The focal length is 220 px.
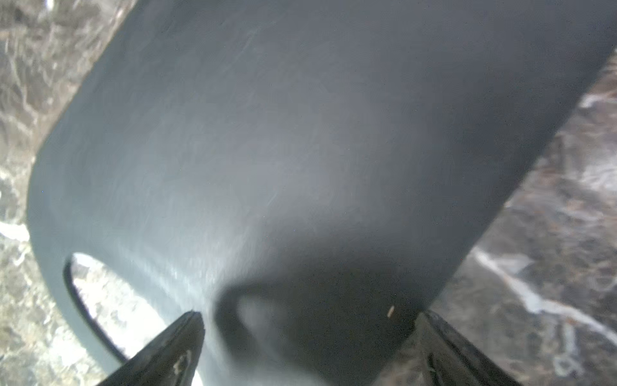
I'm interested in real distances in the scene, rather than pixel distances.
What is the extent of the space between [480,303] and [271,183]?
10.4 cm

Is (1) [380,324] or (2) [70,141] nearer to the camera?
(1) [380,324]

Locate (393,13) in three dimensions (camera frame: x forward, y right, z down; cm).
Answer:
(9.7, 4.0, -7.7)

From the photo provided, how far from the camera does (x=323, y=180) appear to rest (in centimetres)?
9.9

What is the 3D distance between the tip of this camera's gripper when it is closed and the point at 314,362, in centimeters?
1.8

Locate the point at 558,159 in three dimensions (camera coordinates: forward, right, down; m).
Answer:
(0.091, 0.107, -0.015)

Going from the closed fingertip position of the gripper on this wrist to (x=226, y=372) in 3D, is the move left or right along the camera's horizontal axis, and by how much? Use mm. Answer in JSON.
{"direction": "left", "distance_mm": 37}

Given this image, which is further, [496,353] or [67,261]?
[67,261]

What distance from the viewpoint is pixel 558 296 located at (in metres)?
0.09

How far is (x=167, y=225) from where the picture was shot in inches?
4.21

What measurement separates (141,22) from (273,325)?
0.512ft

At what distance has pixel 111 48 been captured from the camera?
0.376 feet

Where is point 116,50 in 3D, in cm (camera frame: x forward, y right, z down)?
(11.4, -10.0, -7.2)

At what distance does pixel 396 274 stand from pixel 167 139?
124 millimetres

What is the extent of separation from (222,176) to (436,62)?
4.28 inches

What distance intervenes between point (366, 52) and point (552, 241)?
0.11m

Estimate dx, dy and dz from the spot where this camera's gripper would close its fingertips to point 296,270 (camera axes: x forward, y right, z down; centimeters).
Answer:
(0.2, -0.5, -2.0)

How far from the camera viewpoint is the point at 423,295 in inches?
3.67

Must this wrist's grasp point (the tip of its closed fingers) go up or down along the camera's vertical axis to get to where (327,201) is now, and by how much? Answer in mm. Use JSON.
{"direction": "up", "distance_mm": 49}

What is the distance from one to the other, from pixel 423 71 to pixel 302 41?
0.185ft

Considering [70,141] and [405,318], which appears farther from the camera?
[70,141]

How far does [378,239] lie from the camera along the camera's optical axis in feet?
0.31

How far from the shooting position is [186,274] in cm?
10.4

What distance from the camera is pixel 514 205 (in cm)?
9.3

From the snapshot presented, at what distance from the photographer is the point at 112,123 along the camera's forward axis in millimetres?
113
